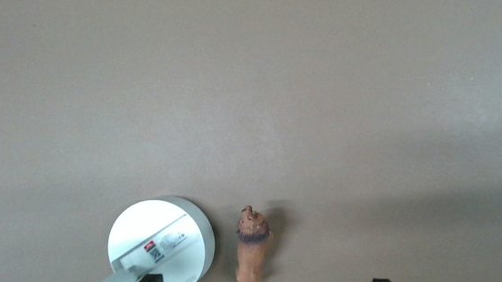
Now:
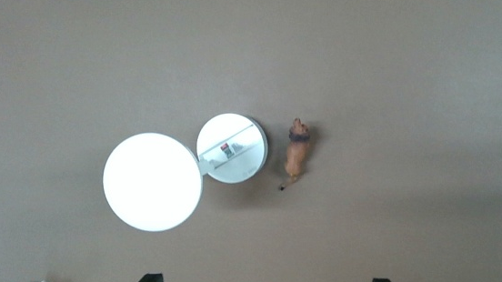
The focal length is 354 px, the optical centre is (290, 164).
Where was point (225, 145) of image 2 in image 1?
[151, 243]
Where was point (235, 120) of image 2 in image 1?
[161, 209]
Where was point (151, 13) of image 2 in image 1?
[41, 61]
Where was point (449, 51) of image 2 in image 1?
[465, 88]
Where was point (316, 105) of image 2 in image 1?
[279, 176]
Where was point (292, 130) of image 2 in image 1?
[239, 226]
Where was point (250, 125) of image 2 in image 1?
[183, 214]
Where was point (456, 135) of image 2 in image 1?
[487, 209]
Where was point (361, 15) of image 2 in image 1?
[333, 45]
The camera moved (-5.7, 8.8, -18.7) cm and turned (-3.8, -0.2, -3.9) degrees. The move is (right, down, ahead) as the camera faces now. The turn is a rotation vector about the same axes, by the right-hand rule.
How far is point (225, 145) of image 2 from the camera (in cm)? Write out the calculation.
Match in image 1: (151, 243)
Lens distortion: small
Corrected for the turn = (151, 243) rotated by (3.8, 0.2, 3.9) degrees = (150, 209)
Disparity in x = 150 - 225 = -75 px
Pixels from centre = 150 - 290 = -140 px
Depth = (focal length · move right - pixels from centre · move ahead) / disparity = (354 · (-5.7) - (-140) · (-18.7)) / (-75) = (-2017.8 - 2618) / (-75) = -4635.8 / (-75) = 61.8 cm
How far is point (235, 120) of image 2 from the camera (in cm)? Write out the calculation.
Match in image 1: (161, 209)
Lens distortion: small
Corrected for the turn = (161, 209) rotated by (3.8, 0.2, 3.9) degrees = (161, 177)
Disparity in x = 161 - 235 = -74 px
Pixels from centre = 161 - 290 = -129 px
Depth = (focal length · move right - pixels from centre · move ahead) / disparity = (354 · (-5.7) - (-129) · (-18.7)) / (-74) = (-2017.8 - 2412.3) / (-74) = -4430.1 / (-74) = 59.9 cm
